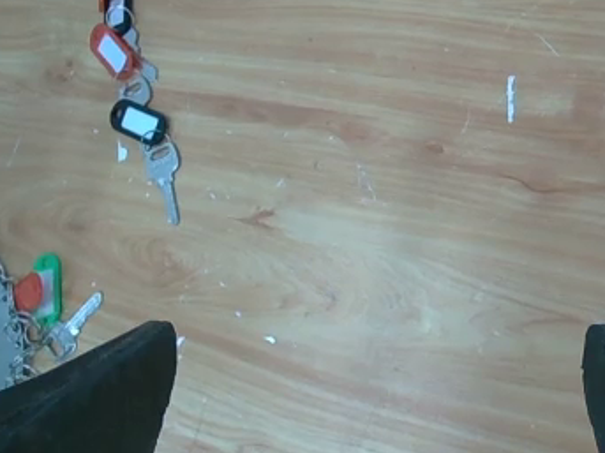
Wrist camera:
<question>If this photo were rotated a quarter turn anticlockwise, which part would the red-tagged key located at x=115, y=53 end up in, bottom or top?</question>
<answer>Bottom</answer>
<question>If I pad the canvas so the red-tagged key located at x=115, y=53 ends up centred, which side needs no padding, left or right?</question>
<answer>Right</answer>
